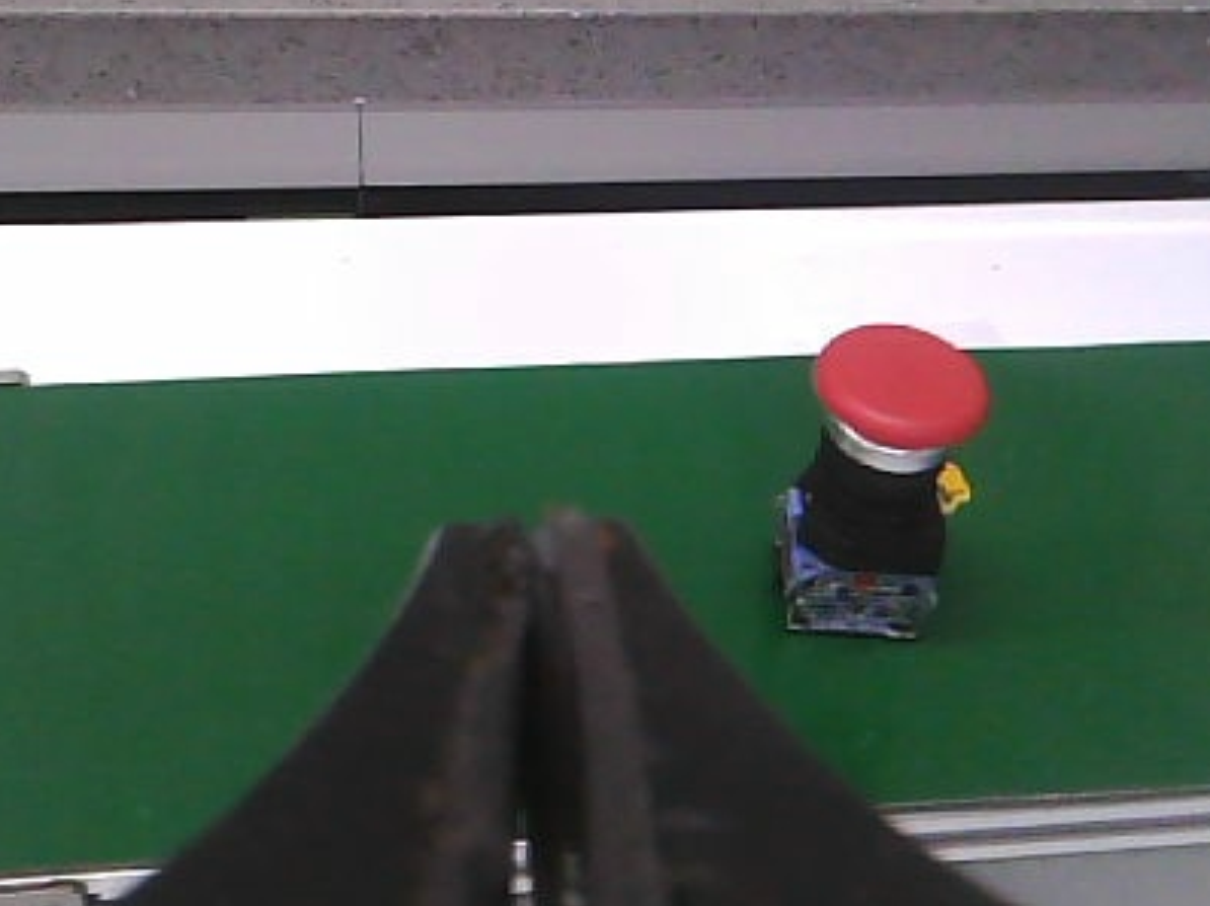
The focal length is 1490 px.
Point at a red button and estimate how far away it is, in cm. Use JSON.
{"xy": [895, 384], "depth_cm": 34.0}
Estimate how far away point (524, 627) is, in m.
0.102
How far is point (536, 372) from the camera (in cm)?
43.7
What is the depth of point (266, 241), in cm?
58.3
